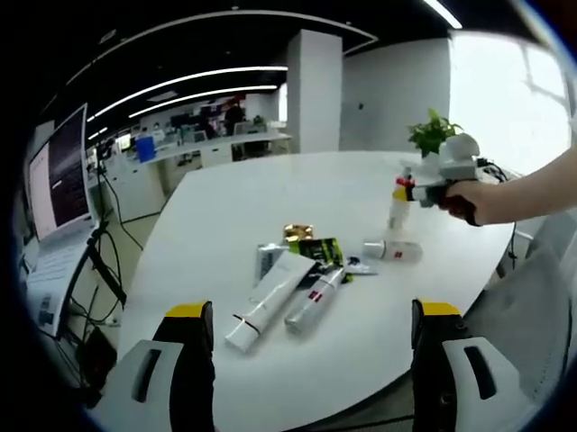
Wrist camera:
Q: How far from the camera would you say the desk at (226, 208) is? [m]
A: 0.521 m.
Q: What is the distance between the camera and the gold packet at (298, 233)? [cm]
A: 41.0 cm.
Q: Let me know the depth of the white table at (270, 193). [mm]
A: 615 mm.
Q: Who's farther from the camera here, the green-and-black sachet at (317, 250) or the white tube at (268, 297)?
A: The green-and-black sachet.
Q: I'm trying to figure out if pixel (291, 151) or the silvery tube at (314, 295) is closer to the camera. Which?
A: The silvery tube at (314, 295).
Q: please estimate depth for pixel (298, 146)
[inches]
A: 108.0 in.
